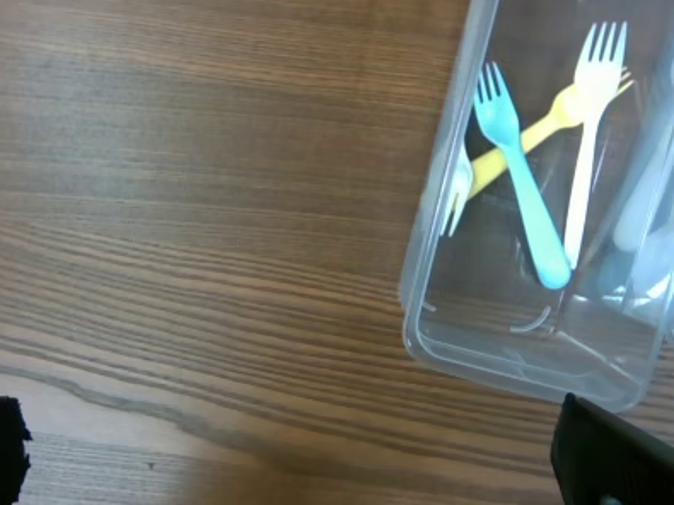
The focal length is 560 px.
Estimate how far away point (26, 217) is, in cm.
40.0
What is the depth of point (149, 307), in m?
0.399
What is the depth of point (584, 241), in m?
0.384
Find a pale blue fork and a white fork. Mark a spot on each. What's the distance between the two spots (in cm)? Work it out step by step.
Pale blue fork: at (493, 108), depth: about 38.4 cm
White fork: at (601, 63), depth: about 38.1 cm
Difference in the image plane: about 8.0 cm
Depth difference = 38.4 - 38.1 = 0.3 cm
Total distance = sqrt(difference in the image plane^2 + depth difference^2) = sqrt(8.0^2 + 0.3^2) = 8.0 cm
